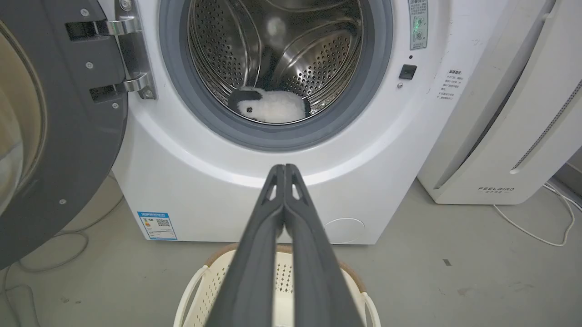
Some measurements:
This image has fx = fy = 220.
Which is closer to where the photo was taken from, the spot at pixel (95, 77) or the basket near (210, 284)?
The spot at pixel (95, 77).
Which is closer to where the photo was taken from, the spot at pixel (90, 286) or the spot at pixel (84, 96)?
The spot at pixel (84, 96).
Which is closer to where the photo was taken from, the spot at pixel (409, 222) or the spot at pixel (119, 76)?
The spot at pixel (119, 76).
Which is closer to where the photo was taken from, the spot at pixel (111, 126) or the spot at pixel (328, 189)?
The spot at pixel (111, 126).
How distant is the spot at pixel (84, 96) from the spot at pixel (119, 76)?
About 4.8 centimetres.
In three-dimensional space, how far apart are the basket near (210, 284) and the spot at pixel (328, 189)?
About 29.4 centimetres.
